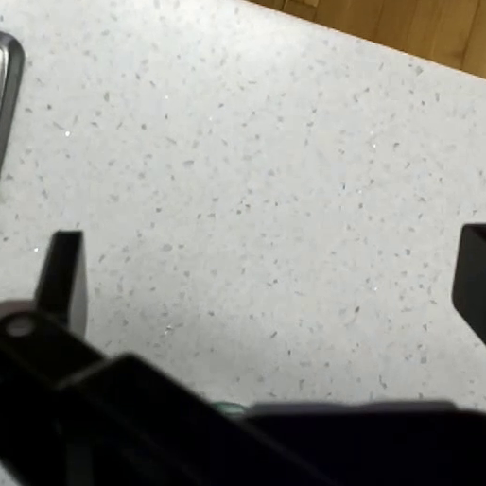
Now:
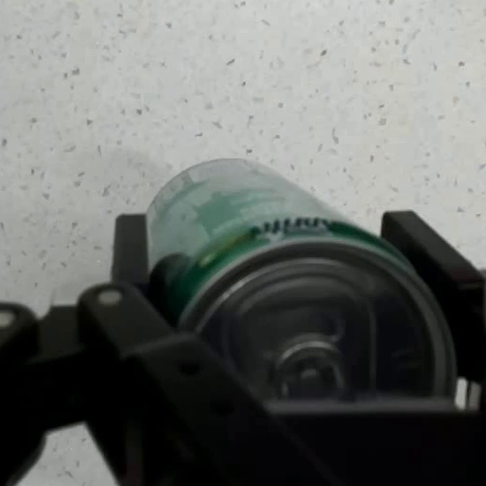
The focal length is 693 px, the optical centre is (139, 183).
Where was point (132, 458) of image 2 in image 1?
on the gripper
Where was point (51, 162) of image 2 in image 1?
hidden
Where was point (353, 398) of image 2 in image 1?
moved
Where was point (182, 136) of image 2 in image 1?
hidden
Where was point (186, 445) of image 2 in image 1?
on the gripper
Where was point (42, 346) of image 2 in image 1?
on the gripper
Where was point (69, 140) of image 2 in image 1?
hidden
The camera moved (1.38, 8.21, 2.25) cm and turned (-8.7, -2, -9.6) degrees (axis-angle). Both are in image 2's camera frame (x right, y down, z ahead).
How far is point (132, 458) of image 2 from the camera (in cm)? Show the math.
Same point in image 1: it moves with the camera, so can't triangulate
Depth ≈ 10.6 cm
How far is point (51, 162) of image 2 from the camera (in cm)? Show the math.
Same point in image 1: hidden, so can't triangulate
Depth ≈ 29.4 cm
